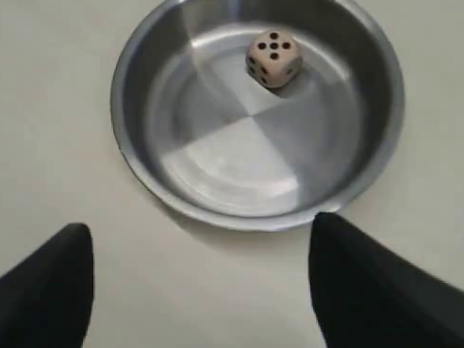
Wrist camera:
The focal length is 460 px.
1. How broad is the die at (273, 58) (inches)?
around 1.5 inches
